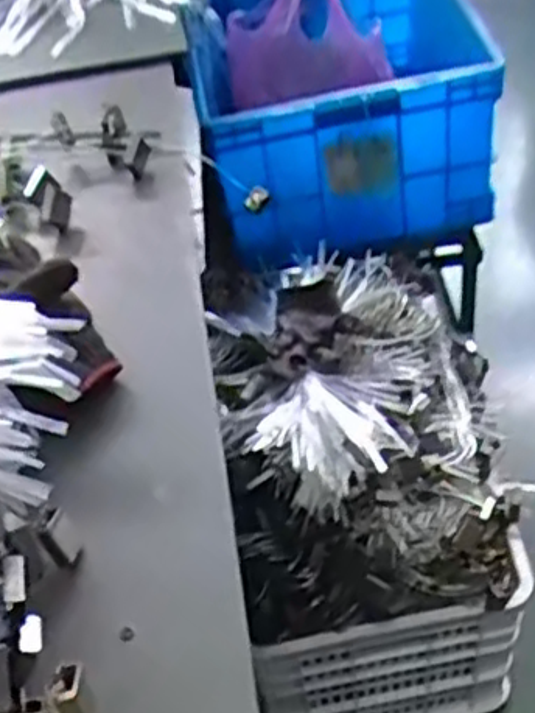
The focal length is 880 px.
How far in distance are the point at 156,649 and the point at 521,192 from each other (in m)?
2.17

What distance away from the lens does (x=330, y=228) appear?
1190mm

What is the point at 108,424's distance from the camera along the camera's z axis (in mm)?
698

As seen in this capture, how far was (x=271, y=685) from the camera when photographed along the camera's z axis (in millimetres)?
1044

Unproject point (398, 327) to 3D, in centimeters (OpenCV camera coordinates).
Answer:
(15.8, -3.4, 105.3)

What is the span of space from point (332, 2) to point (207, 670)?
98.5 centimetres

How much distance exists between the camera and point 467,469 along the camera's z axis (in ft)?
3.14

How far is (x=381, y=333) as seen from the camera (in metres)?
1.06

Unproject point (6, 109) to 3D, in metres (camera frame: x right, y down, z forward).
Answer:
(-0.257, -0.243, 0.912)

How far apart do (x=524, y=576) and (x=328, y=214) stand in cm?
52.9

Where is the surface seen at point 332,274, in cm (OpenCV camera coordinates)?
(8.2, -10.2, 112.2)

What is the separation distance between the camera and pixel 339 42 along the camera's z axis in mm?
1180

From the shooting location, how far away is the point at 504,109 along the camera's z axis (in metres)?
2.25

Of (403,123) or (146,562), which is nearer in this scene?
(146,562)

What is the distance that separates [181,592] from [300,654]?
18.94 inches

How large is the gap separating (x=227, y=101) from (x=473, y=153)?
39.2 cm

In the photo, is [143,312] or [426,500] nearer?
[143,312]

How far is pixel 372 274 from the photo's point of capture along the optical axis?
3.469 feet

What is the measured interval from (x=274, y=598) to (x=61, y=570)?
480mm

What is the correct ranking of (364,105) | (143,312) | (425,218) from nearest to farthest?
(143,312)
(364,105)
(425,218)

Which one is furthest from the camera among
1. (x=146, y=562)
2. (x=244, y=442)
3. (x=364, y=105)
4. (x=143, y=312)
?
(x=364, y=105)

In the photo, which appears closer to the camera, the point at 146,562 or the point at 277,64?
the point at 146,562

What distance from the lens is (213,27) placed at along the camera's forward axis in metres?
1.24
